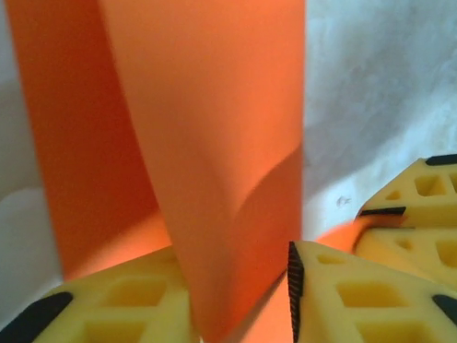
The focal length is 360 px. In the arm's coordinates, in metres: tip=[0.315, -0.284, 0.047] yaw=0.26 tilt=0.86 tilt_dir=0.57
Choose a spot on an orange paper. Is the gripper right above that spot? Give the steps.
Orange paper: pixel (104, 213)
Going straight down, the gripper lands at: (178, 218)
Offset right in the picture ≈ -0.023 m
Offset up in the picture ≈ 0.010 m
Picture right, in the arm's axes = (cos(yaw), sin(yaw)) = (cos(0.26), sin(0.26)) = (0.966, 0.257)
Picture up, in the arm's axes = (-sin(yaw), cos(yaw)) = (-0.257, 0.966)
Move = offset right × picture right + offset up × picture up = -0.023 × (0.966, 0.257) + 0.010 × (-0.257, 0.966) = (-0.025, 0.004) m
New position = tip + move = (0.315, -0.284) + (-0.025, 0.004) = (0.290, -0.280) m
Distance to move = √((-0.025)² + 0.004²) = 0.025 m
Lined up (within 0.02 m)? 0.025 ≥ 0.02, so no
